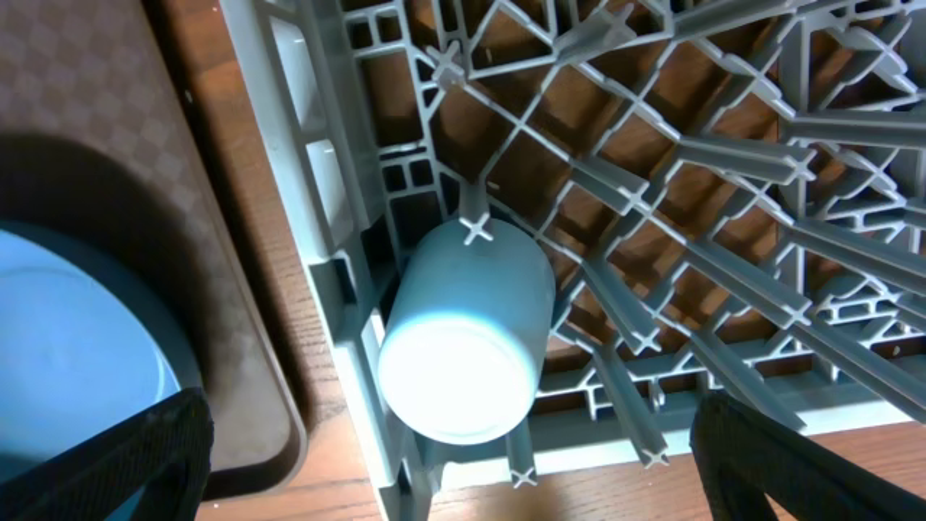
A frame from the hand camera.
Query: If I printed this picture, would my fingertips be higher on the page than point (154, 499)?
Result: Yes.
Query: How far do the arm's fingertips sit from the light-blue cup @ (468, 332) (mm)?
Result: ~60 millimeters.
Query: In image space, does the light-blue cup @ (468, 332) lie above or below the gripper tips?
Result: Above.
